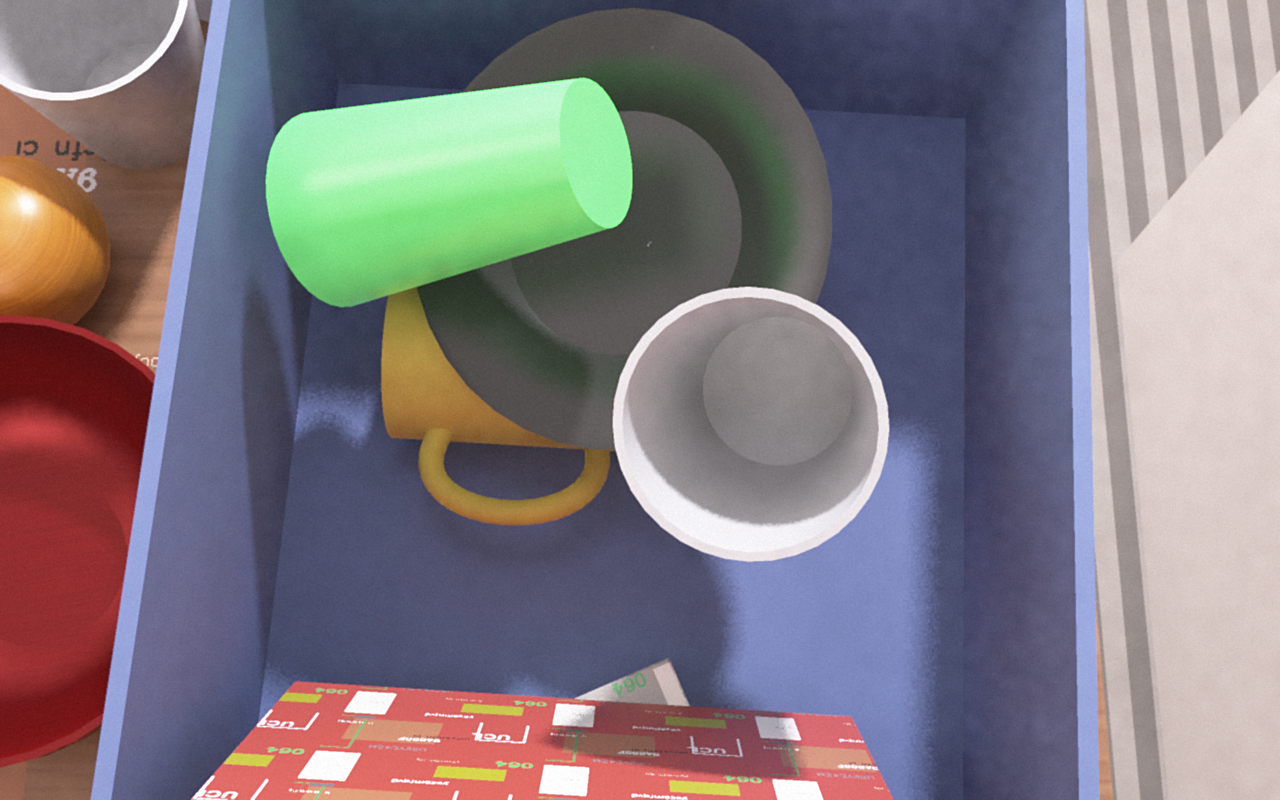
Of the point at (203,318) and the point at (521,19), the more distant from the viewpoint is the point at (521,19).
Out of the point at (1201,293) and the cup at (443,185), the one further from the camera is the point at (1201,293).
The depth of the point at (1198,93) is 160.2 centimetres.
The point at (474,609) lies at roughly 63.7 centimetres from the camera.
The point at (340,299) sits 55.7 centimetres from the camera.
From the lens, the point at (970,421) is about 64.6 centimetres away.
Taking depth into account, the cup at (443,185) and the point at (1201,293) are 97.9 centimetres apart.
